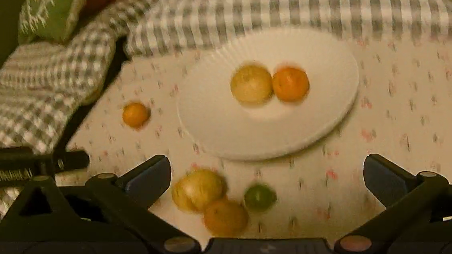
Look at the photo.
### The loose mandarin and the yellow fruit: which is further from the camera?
The loose mandarin

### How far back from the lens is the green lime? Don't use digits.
Twenty-two centimetres

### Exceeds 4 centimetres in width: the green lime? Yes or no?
No

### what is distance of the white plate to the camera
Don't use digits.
Twenty-seven centimetres

